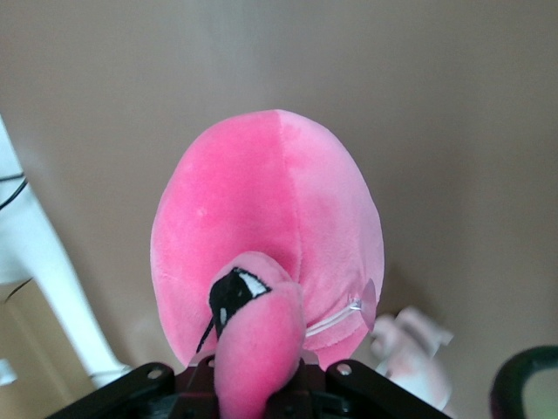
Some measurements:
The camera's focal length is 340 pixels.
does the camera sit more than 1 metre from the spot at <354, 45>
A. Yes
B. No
B
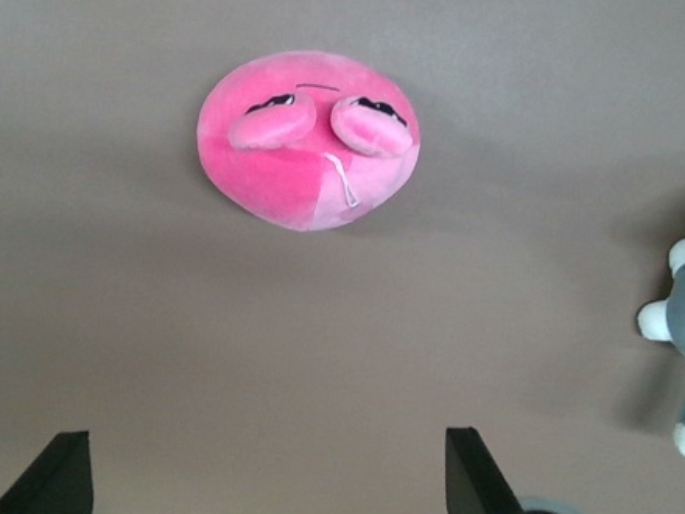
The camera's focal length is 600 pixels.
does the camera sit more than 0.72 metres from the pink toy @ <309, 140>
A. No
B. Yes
A
